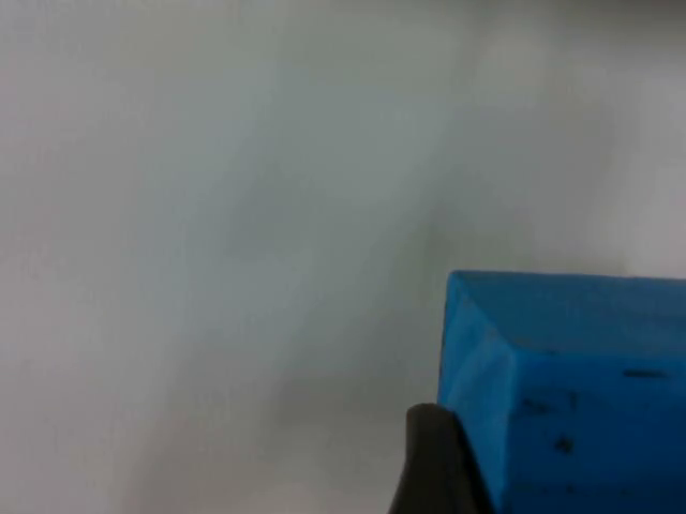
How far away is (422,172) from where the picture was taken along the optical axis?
0.622 ft

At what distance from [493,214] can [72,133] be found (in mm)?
126

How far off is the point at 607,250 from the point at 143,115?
0.139 meters

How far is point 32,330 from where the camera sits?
7.07 inches

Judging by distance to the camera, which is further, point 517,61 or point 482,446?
point 517,61

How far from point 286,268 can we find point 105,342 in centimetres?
5.3

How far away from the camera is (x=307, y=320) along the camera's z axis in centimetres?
17.8

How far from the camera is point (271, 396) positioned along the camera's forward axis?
0.566ft

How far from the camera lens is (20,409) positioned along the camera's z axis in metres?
0.173

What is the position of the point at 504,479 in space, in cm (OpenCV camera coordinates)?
(2.1, 2.6, 8.4)

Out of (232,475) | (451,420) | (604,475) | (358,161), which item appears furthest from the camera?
(358,161)

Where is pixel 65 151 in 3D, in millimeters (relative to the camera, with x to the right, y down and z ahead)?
(-82, -37, 195)

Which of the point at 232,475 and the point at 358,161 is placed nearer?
the point at 232,475

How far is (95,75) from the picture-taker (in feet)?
0.642

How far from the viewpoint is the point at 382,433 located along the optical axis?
0.169 metres

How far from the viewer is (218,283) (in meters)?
0.182
